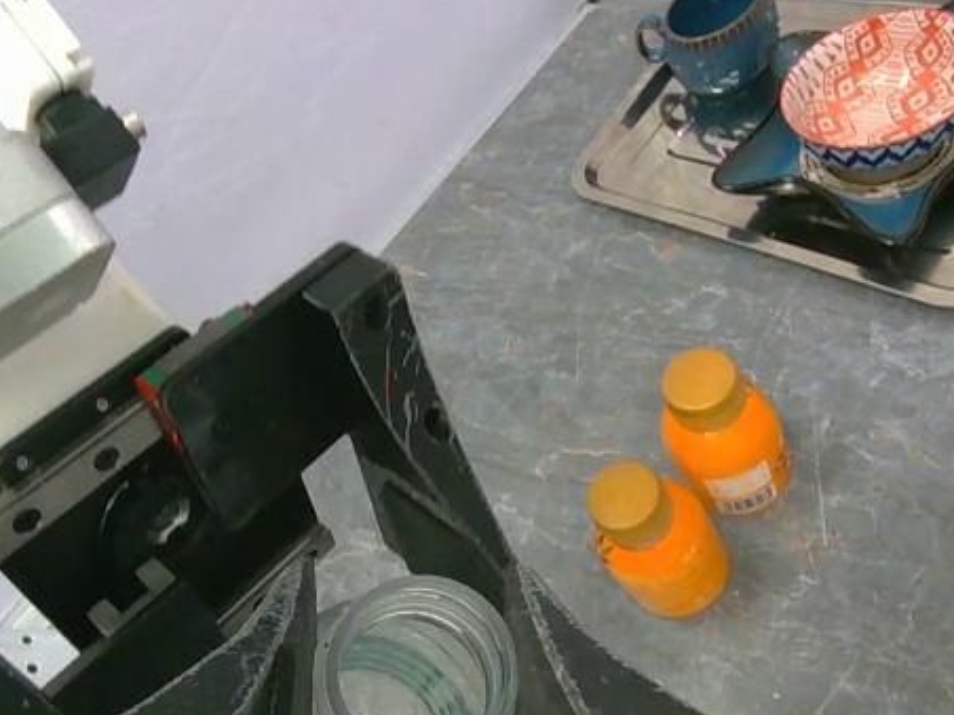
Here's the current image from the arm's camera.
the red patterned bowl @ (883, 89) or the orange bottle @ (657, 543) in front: the orange bottle
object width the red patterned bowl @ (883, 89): 12.2 cm
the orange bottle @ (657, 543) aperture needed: 6.0 cm
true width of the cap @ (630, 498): 3.9 cm
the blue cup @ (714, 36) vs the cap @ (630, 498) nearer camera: the cap
